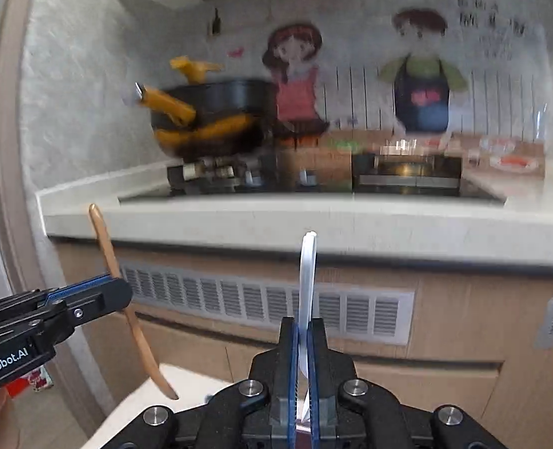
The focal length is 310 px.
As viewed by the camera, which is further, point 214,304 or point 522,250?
point 214,304

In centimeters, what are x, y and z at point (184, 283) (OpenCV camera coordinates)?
(-15.0, 9.3, 47.9)

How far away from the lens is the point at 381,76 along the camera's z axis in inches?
30.64

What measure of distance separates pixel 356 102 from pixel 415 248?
25.57 inches

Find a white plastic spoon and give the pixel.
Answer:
(307, 277)

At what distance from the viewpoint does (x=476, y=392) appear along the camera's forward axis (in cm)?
33.4

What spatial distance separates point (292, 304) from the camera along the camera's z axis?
0.411m

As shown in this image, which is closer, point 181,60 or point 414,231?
point 414,231

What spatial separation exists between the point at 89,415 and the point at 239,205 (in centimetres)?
82.2

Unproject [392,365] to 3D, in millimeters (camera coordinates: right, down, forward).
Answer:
(164, 201, 387)

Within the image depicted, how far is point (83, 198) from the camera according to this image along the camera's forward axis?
2.328 ft

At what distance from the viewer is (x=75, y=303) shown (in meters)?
0.140

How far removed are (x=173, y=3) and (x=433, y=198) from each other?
3.640 feet

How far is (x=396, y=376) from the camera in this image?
37.9 centimetres

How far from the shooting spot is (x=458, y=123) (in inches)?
28.64

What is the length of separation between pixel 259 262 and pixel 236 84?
14.61 inches

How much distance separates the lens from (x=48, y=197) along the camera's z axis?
0.607 m
